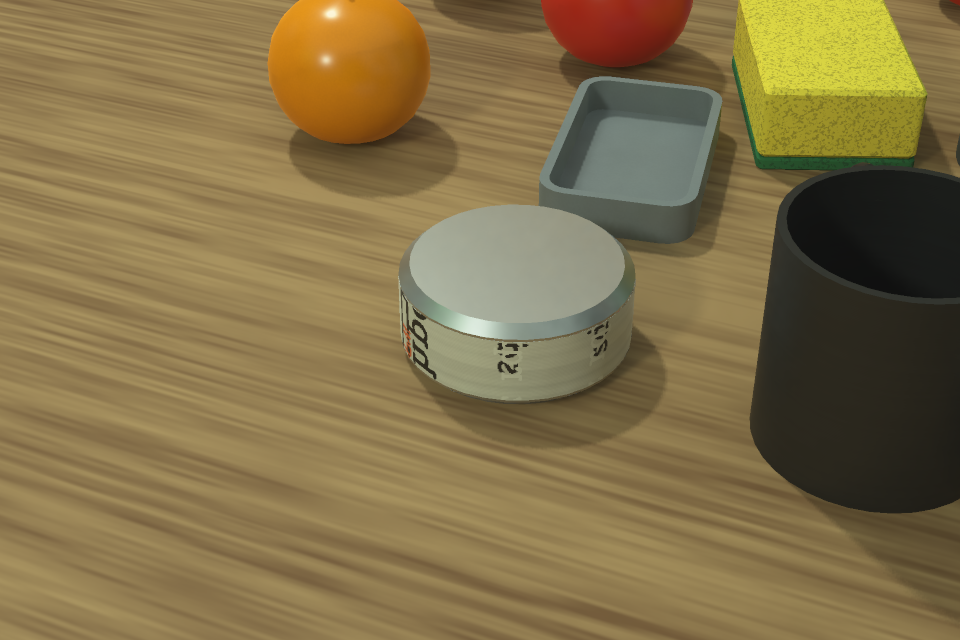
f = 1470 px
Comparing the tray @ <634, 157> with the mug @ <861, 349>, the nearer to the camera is the mug.
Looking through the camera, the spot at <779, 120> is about 633 mm away.
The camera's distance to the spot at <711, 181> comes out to 640 mm.
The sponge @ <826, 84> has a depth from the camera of 630 mm.
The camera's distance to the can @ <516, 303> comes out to 504 mm.
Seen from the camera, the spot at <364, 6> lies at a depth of 633 mm.
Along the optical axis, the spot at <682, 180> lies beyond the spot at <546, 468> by 147 mm.
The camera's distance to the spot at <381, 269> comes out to 585 mm.
